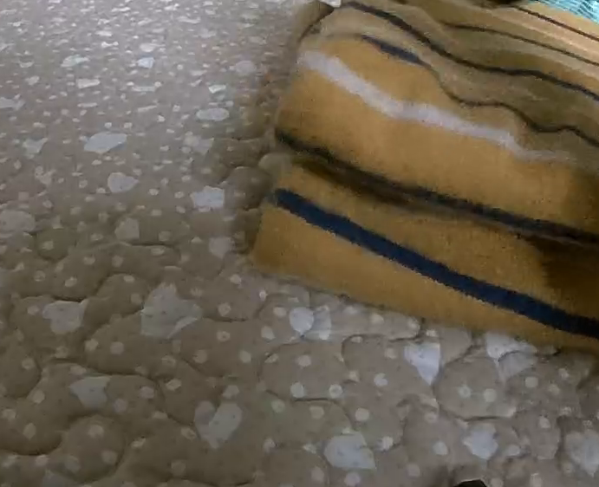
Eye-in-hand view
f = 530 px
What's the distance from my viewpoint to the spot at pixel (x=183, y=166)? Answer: Roughly 19.1 cm.
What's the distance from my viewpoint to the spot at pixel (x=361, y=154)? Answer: Roughly 12.4 cm.
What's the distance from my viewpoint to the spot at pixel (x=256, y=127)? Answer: Roughly 22.1 cm.
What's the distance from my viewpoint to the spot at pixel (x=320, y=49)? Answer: Roughly 12.4 cm.
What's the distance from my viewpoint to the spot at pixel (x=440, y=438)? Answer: Roughly 11.9 cm.
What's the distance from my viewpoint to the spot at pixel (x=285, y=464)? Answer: Roughly 10.8 cm.
